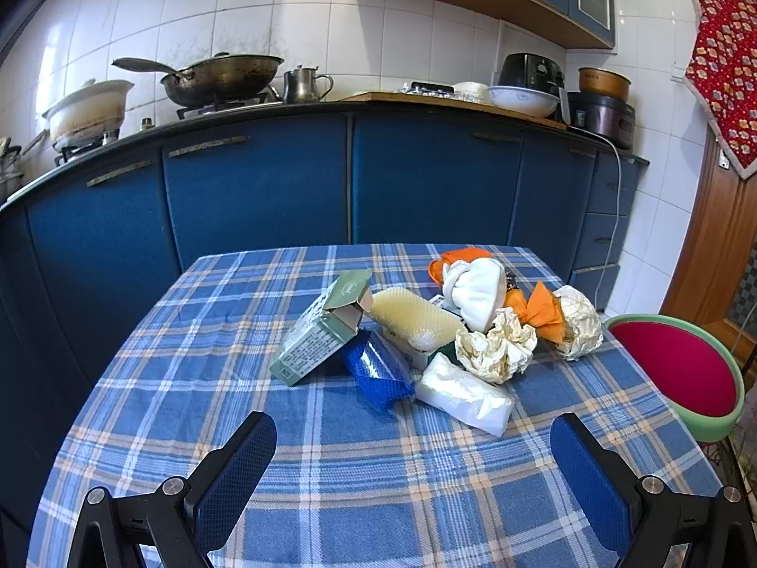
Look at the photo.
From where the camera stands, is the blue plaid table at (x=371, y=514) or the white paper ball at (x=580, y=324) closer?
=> the blue plaid table
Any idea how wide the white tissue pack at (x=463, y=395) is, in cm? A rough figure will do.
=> 3 centimetres
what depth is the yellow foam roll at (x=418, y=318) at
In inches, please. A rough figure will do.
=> 10 inches
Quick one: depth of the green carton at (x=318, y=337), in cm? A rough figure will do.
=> 22 centimetres
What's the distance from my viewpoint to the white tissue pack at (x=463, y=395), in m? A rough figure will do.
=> 0.22 metres
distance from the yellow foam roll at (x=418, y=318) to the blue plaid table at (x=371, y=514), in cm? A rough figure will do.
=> 15 centimetres
